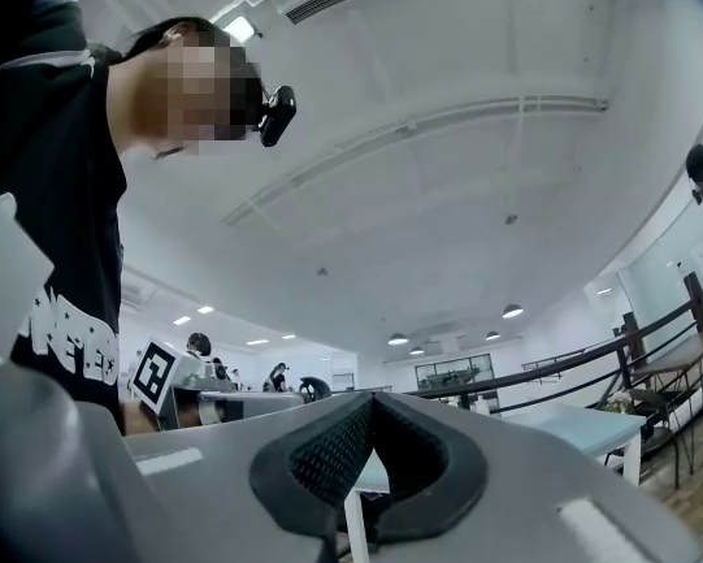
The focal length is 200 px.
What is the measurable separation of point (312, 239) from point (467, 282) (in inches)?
166.48

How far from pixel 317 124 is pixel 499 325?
295.68 inches

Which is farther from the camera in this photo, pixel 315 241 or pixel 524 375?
pixel 315 241

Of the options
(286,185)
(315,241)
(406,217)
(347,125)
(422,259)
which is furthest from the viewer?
(422,259)

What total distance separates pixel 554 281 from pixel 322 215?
5.423 m

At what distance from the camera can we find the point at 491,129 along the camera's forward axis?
5.905 feet

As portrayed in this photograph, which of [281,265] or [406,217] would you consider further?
[281,265]

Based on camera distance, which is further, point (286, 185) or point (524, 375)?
point (286, 185)

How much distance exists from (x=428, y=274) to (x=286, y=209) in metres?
3.515

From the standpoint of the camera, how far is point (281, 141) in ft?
6.484

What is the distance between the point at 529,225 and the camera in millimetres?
3092

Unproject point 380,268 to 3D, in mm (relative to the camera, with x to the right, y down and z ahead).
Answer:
(648, -299, 4441)

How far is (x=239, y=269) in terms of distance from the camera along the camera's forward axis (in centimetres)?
342.6

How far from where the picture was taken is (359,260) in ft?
13.713

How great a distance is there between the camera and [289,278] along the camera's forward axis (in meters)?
4.021

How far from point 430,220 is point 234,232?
3395 mm

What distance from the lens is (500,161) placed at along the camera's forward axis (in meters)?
2.158

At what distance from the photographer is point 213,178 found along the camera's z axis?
2274 mm

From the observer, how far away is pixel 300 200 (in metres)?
2.913

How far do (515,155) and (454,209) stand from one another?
1.310 meters

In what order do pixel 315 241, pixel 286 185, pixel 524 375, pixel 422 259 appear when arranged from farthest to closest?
pixel 422 259 → pixel 315 241 → pixel 286 185 → pixel 524 375

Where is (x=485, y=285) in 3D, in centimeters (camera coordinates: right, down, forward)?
(393.1, 7.8, 501.0)

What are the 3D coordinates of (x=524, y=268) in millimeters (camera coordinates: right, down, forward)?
(4764, -430, 4260)
